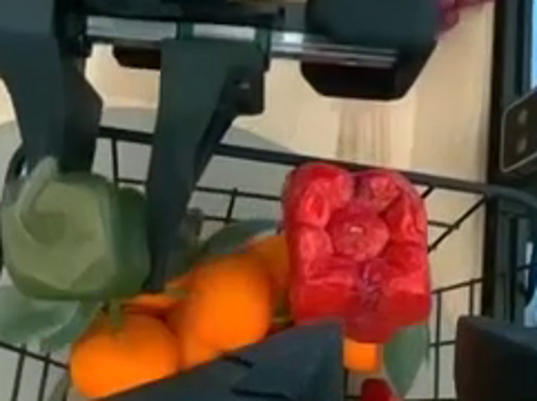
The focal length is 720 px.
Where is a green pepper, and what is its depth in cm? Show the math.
Position in the image: (70, 217)
Edges: (1, 229), (143, 229)
Size in the image = 143 − 1 = 142 px
True size ≈ 4.4 cm
Distance = focal length × true size / size in the image = 720 × 4.4 / 142 = 22.3 cm
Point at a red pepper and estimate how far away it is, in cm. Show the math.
Position in the image: (353, 214)
Edges: (356, 174), (356, 339)
Size in the image = 339 − 174 = 165 px
True size ≈ 6.5 cm
Distance = focal length × true size / size in the image = 720 × 6.5 / 165 = 28.4 cm
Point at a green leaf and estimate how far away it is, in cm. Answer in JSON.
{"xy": [406, 362], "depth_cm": 37.0}
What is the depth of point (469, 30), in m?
0.49
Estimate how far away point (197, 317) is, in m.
0.29
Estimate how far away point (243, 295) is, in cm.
28.7
